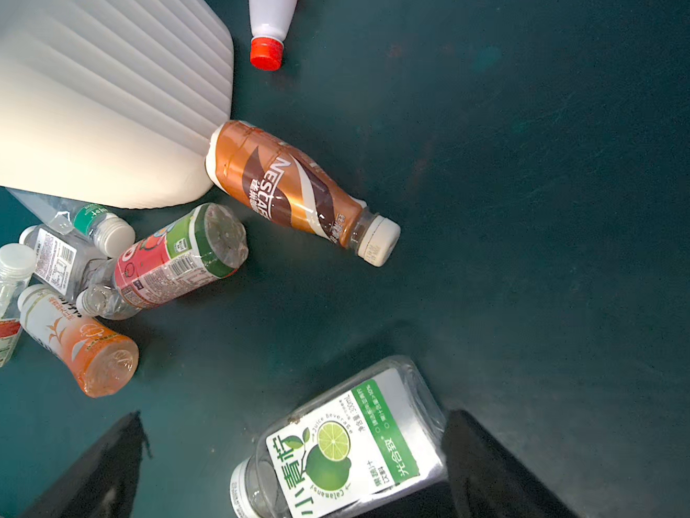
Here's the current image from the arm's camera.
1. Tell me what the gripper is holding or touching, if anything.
The gripper's dark fingers are on either side of a clear bottle with a lime on its label, but I can't tell whether they are touching it.
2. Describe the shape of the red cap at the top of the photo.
Short and round, like a cylinder
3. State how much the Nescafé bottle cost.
Can't tell from the photo
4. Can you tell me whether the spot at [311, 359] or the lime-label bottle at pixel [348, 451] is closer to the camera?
the lime-label bottle at pixel [348, 451]
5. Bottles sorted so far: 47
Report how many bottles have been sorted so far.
So far, 47 bottles have been sorted.
